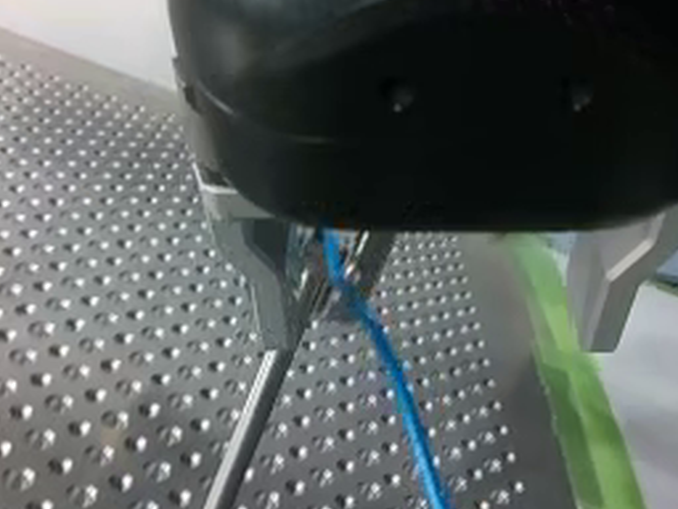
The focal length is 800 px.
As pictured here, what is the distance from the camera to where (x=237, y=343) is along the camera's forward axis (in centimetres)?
36.8

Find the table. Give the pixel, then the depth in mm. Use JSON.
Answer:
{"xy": [9, 345], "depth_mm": 313}

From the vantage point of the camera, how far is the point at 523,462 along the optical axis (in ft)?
1.20

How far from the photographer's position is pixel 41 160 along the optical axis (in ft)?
1.51

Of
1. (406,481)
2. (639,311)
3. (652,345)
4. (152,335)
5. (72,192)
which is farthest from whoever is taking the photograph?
(639,311)

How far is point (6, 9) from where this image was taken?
844mm

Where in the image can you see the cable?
(406,412)

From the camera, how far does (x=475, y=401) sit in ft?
1.31

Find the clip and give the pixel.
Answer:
(321,282)

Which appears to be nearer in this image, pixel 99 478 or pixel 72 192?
pixel 99 478

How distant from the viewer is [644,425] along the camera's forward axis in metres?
0.45

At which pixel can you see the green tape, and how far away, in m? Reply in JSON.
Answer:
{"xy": [581, 412], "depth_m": 0.427}

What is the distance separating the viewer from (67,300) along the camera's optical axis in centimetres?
35.1

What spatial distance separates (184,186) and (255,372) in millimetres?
181

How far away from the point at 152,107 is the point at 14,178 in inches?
7.32

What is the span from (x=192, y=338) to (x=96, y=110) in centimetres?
25.6

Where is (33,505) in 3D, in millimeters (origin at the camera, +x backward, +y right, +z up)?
(-252, -94, -77)

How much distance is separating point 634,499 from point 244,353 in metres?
0.20

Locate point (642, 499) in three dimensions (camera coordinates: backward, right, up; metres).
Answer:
(-0.374, 0.145, -0.117)

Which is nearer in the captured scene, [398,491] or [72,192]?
[398,491]

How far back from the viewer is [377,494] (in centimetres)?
31.3

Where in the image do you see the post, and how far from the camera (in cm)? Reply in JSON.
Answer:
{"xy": [239, 454], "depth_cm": 22.5}
